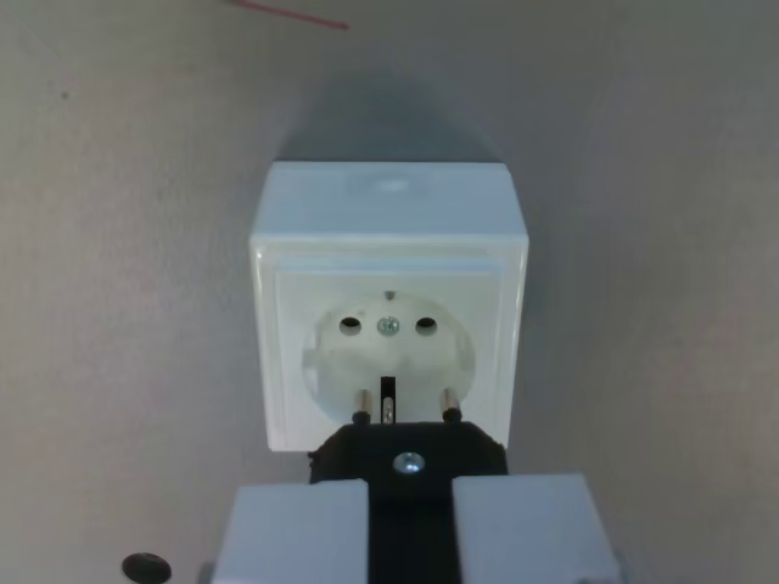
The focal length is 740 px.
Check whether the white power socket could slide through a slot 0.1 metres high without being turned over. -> Yes.
